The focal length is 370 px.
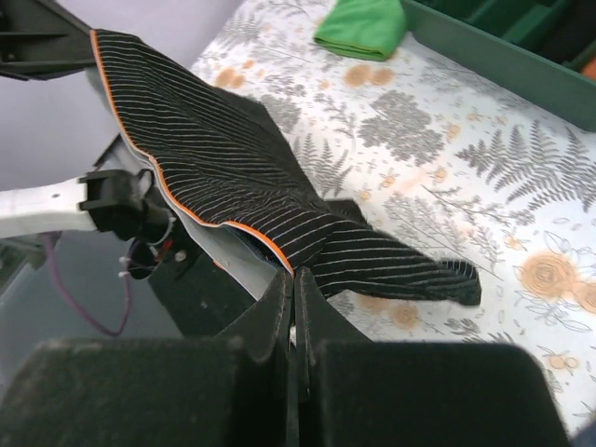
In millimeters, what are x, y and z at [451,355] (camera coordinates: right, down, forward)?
(14, 12, 33)

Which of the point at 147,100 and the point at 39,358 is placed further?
the point at 147,100

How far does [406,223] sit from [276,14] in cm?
50.1

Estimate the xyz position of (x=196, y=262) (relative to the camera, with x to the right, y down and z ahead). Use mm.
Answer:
(-160, 54, 571)

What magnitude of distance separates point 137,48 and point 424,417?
344 mm

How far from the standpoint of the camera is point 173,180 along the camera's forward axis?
0.231 metres

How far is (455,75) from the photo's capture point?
46.2 centimetres

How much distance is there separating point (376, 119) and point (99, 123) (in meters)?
0.588

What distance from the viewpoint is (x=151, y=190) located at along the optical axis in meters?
0.645

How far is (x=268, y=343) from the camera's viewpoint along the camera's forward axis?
7.2 cm

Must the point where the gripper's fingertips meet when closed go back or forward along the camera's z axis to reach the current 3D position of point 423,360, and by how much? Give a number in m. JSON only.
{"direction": "back", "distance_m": 0.116}

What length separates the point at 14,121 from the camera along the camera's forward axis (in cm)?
66.3

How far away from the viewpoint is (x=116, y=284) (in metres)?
0.640

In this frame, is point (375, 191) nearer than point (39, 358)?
No

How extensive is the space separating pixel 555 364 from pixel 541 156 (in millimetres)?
208

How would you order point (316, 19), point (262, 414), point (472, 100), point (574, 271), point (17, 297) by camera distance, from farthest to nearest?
1. point (17, 297)
2. point (316, 19)
3. point (472, 100)
4. point (574, 271)
5. point (262, 414)

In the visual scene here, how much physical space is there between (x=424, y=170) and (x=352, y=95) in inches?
6.71

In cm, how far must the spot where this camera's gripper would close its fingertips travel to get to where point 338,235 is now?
5.0

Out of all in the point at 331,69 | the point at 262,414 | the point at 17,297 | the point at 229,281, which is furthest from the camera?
the point at 17,297

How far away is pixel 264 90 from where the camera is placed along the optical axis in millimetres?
626

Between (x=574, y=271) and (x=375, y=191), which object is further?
(x=375, y=191)

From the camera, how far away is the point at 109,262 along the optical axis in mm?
672

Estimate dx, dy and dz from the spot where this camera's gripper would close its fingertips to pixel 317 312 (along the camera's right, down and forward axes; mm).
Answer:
(6, 3, -55)

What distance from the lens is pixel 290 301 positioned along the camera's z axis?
0.107 metres

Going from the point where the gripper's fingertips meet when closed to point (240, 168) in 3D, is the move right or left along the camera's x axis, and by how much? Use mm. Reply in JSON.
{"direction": "left", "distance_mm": 41}

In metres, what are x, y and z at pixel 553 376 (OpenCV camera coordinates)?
(0.225, 0.131, 0.318)
